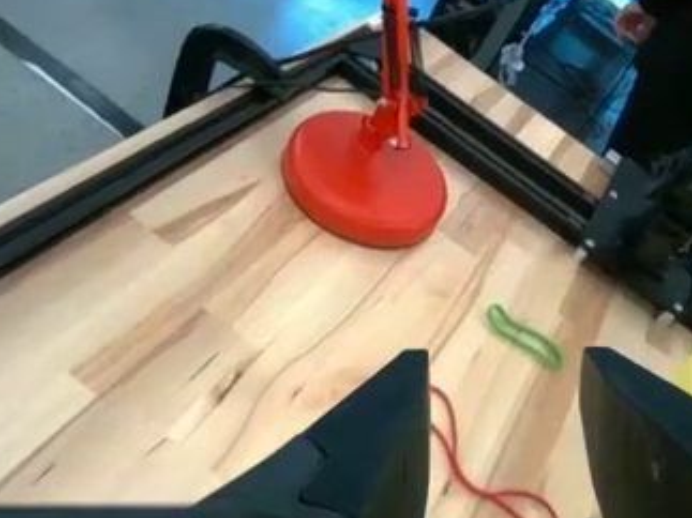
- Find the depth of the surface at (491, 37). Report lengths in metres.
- 2.063m
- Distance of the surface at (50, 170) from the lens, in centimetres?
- 162.4cm
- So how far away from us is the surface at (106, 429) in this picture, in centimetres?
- 41.5cm
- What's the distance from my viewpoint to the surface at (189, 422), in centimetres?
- 43.4cm
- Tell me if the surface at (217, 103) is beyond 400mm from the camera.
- Yep
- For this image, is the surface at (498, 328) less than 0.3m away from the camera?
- Nope
